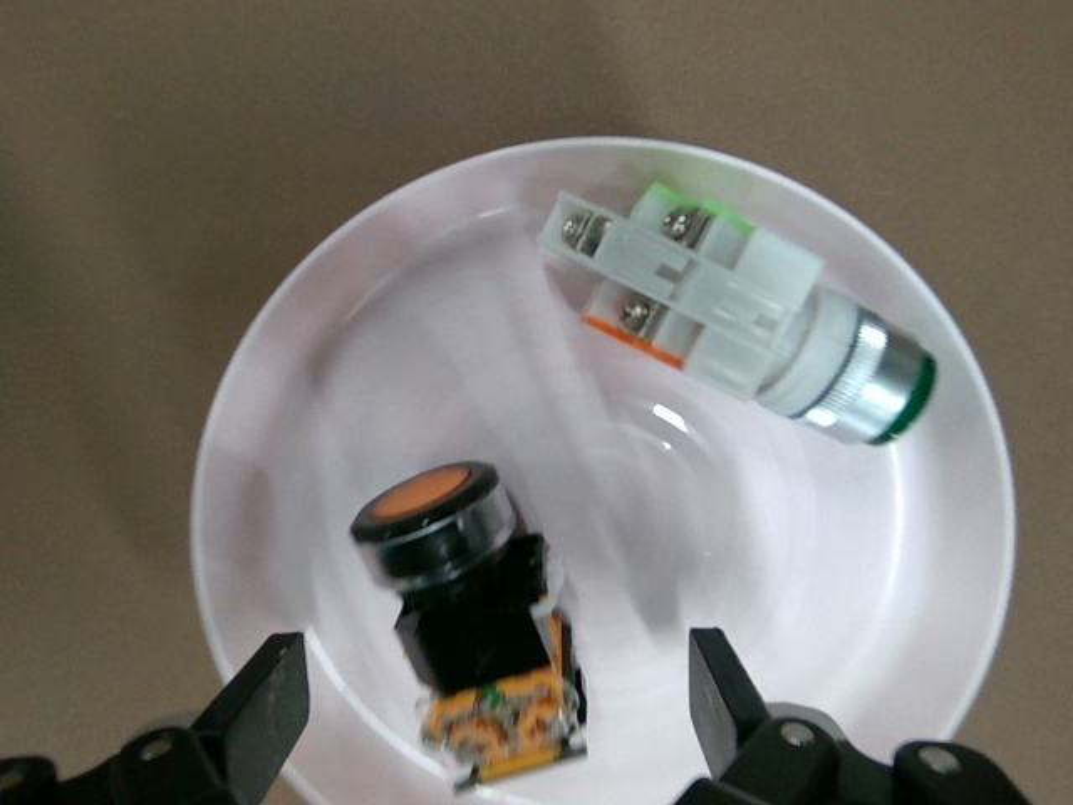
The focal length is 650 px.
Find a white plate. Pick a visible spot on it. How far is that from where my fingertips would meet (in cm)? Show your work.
Where the fingertips would meet: at (497, 641), depth ~ 16.4 cm
White plate: at (423, 342), depth ~ 15.0 cm
Ahead = object depth - fingertip depth = 15.0 - 16.4 = -1.4 cm
Right of the fingertips ~ -1.6 cm
Down from the fingertips ~ -7.4 cm
Straight-line distance = sqrt(ahead**2 + right**2 + down**2) = sqrt((-1.4)**2 + (-1.6)**2 + (-7.4)**2) = 7.7 cm
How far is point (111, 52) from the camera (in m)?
0.148
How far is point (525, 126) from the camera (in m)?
0.148
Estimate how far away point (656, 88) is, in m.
0.146
